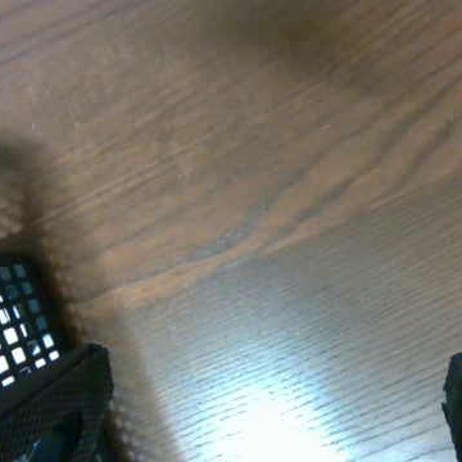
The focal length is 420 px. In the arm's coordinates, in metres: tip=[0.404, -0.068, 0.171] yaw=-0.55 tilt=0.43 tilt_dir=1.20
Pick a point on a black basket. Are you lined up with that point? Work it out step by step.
Black basket: at (14, 339)
Going straight down, the gripper lands at: (298, 280)
Gap right in the picture ≈ -0.163 m
Gap up in the picture ≈ -0.031 m
Picture right, in the arm's axes = (cos(yaw), sin(yaw)) = (cos(-0.55), sin(-0.55)) = (0.853, -0.523)
Picture up, in the arm's axes = (-sin(yaw), cos(yaw)) = (0.523, 0.853)
Move = gap right × picture right + gap up × picture up = -0.163 × (0.853, -0.523) + (-0.031) × (0.523, 0.853) = (-0.155, 0.059) m
Target = tip + move = (0.404, -0.068) + (-0.155, 0.059) = (0.249, -0.009) m
Distance to move = √((-0.155)² + 0.059²) = 0.166 m
Lined up (within 0.02 m)? 0.166 ≥ 0.02, so no
